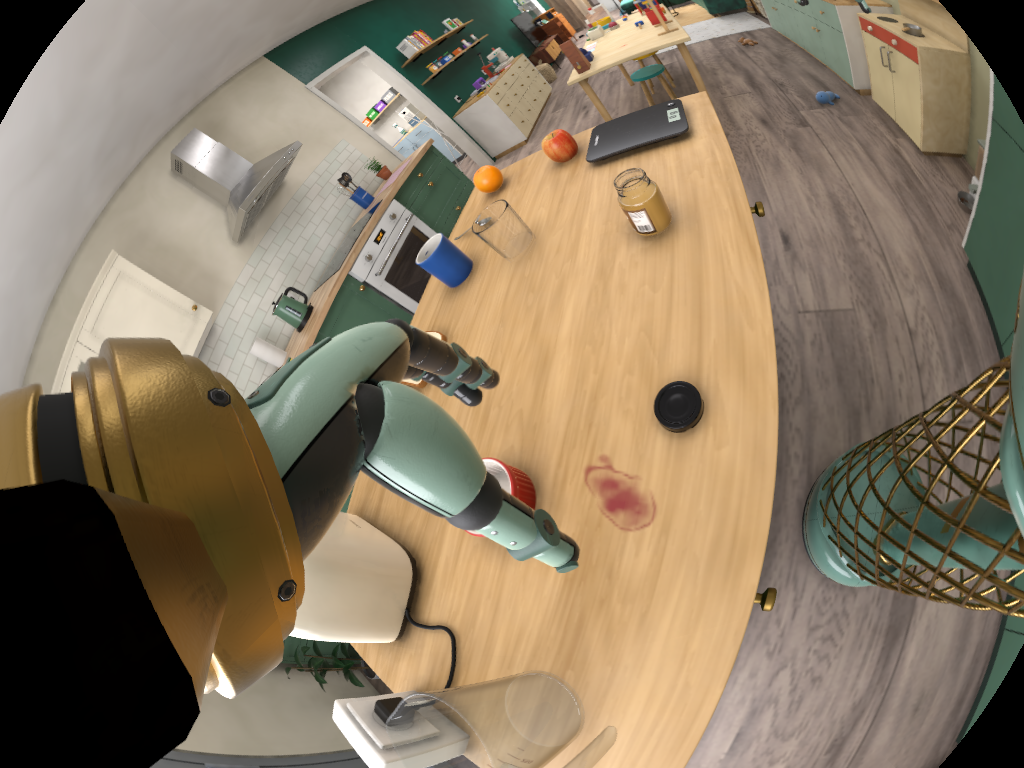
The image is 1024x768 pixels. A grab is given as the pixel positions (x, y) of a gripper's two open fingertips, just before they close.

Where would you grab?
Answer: [[651, 427], [707, 388]]

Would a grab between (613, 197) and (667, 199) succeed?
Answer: Yes

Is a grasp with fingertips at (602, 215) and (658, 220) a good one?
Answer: No

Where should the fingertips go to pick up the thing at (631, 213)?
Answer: [[614, 209], [664, 185]]

